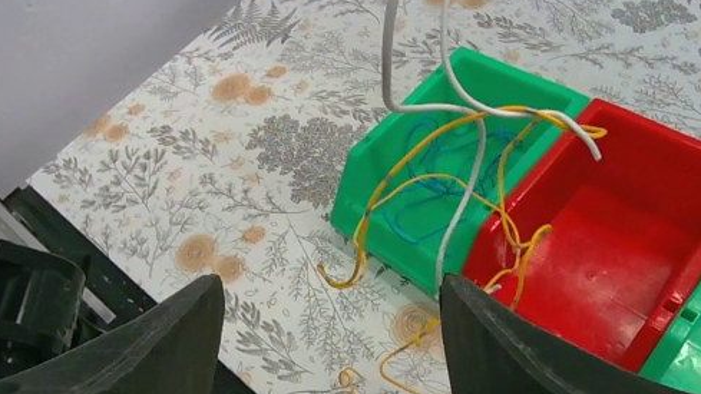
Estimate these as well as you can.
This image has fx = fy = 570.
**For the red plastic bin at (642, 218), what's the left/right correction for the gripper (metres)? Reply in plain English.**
The side offset from the fingertips to the red plastic bin at (642, 218) works out to 0.236 metres to the right.

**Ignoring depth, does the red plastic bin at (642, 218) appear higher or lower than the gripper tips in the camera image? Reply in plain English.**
In the camera image, the red plastic bin at (642, 218) appears higher than the gripper tips.

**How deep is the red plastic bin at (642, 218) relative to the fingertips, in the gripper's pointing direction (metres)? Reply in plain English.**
Along the tool axis, the red plastic bin at (642, 218) sits beyond the tool tip by 0.195 metres.

